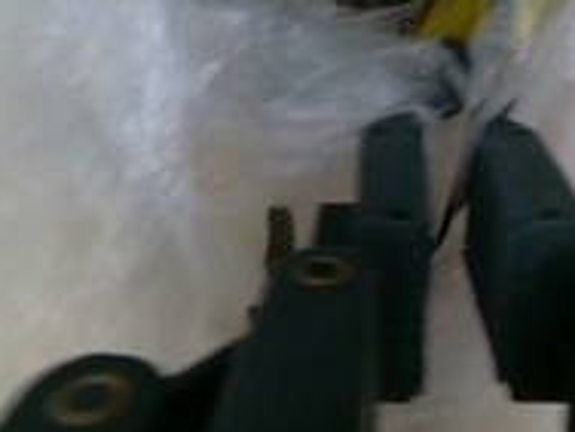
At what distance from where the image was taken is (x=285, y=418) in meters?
0.058

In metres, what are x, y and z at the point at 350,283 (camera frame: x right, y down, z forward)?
(0.007, 0.007, 0.073)

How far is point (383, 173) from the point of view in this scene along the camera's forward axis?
90 mm

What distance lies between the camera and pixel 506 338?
0.262 ft

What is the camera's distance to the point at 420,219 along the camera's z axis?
0.080 meters

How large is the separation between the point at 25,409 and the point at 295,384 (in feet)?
0.077

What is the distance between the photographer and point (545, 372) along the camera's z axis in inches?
3.15

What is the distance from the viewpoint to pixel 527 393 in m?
0.081

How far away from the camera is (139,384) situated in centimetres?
6.5

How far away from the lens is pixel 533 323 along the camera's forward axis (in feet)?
0.258

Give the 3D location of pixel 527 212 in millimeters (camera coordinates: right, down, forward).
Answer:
(29, 0, 78)

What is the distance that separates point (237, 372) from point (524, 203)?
0.041 m

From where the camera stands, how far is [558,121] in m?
0.112

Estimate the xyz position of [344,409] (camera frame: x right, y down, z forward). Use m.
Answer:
(0.005, 0.016, 0.058)
